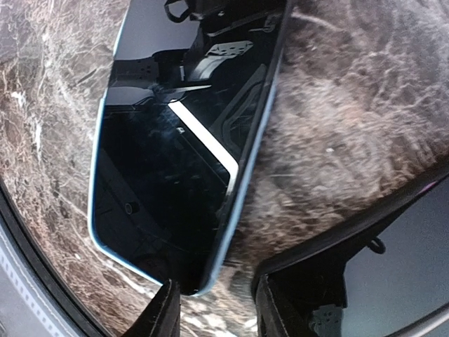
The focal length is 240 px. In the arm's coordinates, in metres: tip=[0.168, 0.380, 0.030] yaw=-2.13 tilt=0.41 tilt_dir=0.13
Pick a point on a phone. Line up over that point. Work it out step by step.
Phone: at (184, 109)
Going straight down, the gripper lands at: (228, 270)
Offset right in the image ≈ -0.017 m
Offset up in the image ≈ 0.076 m
Image right, in the arm's axes = (cos(yaw), sin(yaw)) = (cos(-2.13), sin(-2.13)) = (-0.531, -0.848)
Image up, in the arm's axes = (-sin(yaw), cos(yaw)) = (0.848, -0.531)
Move = offset right · image right + offset up · image up = -0.017 · (-0.531, -0.848) + 0.076 · (0.848, -0.531) = (0.073, -0.026) m
Goal = tip + move = (0.168, 0.380) + (0.073, -0.026) = (0.241, 0.354) m
Length of the move = √(0.073² + (-0.026)²) = 0.077 m
Lined up before the move (within 0.02 m)? 0.077 ≥ 0.02, so no
